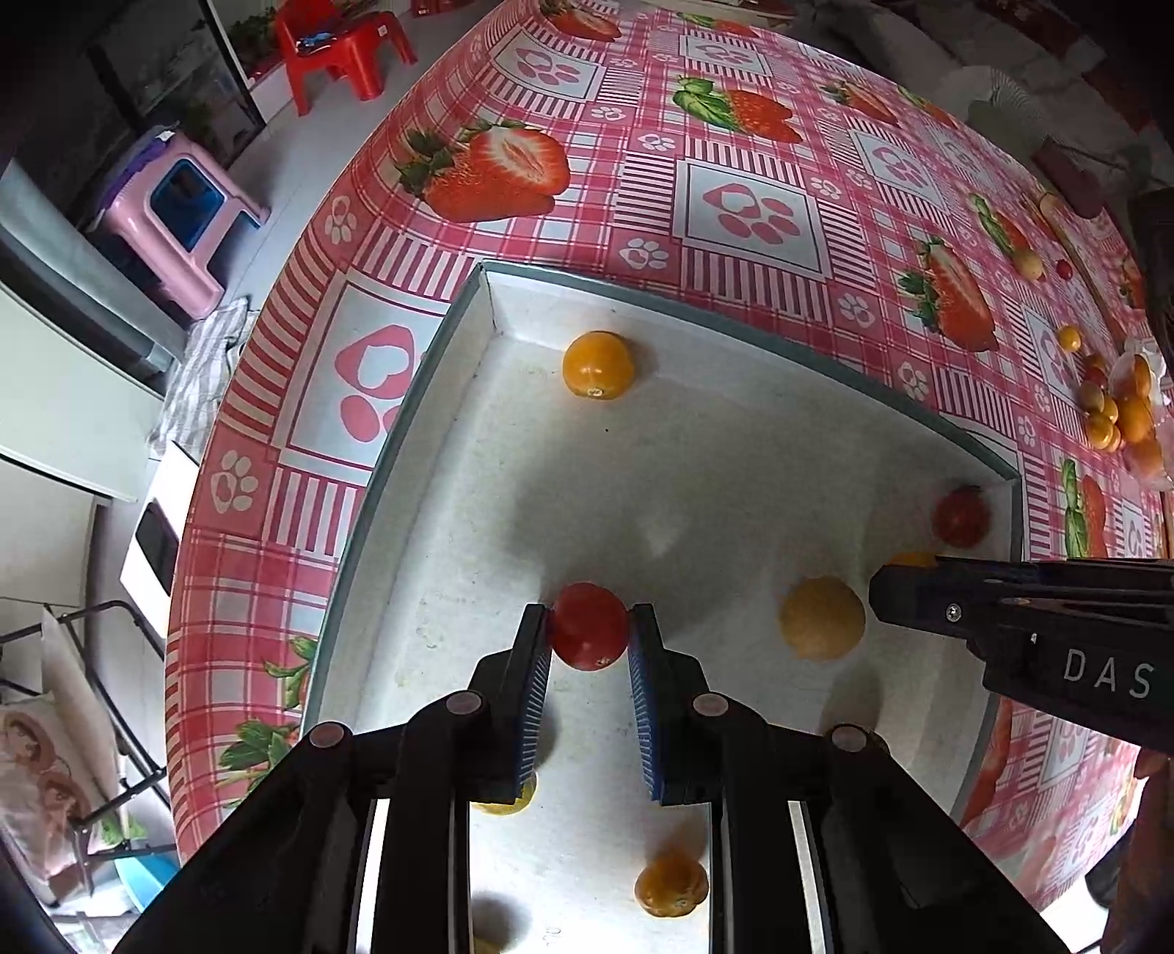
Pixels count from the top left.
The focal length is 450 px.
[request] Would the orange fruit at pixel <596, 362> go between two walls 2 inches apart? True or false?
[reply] True
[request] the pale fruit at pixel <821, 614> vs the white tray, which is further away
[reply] Of the pale fruit at pixel <821, 614> and the white tray, the camera is farther from the white tray.
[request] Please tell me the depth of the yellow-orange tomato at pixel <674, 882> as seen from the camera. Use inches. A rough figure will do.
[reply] The yellow-orange tomato at pixel <674, 882> has a depth from the camera of 4 inches.
